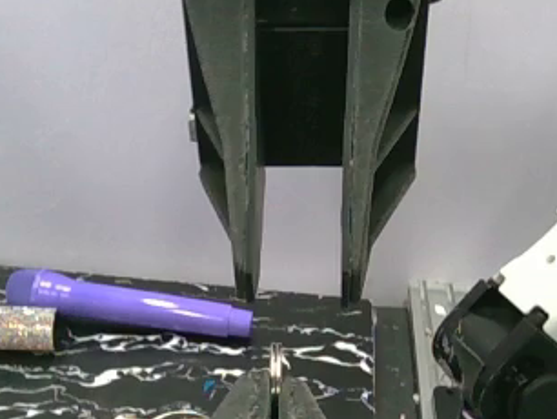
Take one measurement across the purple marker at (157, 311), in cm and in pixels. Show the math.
Actual size ≈ 23.2 cm
Edges: (7, 284), (251, 329)
Size in the image = √((251 - 7)² + (329 - 284)²) = 248 px
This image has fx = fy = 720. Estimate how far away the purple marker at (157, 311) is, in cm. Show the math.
Distance from the camera = focal length × actual size / size in the image = 720 × 23.2 / 248 = 67.4 cm
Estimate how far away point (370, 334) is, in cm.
70.5
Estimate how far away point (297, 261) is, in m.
0.77
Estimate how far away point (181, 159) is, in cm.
72.9
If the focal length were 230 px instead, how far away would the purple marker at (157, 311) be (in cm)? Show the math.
Distance from the camera = focal length × actual size / size in the image = 230 × 23.2 / 248 = 21.5 cm
